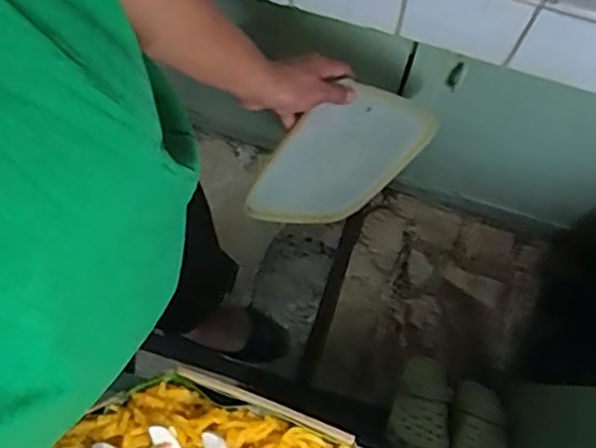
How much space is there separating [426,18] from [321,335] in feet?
2.510

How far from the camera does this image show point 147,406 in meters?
0.524

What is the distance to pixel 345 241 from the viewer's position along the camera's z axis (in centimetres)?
134.5

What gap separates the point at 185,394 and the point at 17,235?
1.066 feet

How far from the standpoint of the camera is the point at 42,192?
0.239 metres

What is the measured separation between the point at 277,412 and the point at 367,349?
723 millimetres

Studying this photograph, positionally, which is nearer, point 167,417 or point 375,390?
point 167,417

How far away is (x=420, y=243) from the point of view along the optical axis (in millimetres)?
1342

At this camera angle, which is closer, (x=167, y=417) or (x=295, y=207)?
(x=167, y=417)

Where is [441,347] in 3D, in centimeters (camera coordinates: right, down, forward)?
(28.2, 24.3, 129.9)

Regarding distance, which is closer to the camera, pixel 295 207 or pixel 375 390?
pixel 295 207

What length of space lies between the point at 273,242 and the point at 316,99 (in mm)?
722

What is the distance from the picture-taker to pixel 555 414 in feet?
3.173

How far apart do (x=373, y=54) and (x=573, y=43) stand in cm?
33.4

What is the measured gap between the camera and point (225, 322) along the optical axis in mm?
1289

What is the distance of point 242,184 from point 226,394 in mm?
871

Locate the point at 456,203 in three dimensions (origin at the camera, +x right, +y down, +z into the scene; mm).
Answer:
(315, -41, 1315)

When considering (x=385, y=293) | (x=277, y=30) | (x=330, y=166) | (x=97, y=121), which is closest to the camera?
(x=97, y=121)

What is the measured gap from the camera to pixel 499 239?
1306 millimetres

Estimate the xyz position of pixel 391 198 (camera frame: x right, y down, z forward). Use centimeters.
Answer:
(19.1, -5.2, 134.8)

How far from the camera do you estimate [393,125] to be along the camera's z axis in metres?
0.762

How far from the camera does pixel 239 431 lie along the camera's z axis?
52.4cm

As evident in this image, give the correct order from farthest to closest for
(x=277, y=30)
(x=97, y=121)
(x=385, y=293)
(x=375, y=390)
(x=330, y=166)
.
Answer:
1. (x=385, y=293)
2. (x=375, y=390)
3. (x=277, y=30)
4. (x=330, y=166)
5. (x=97, y=121)
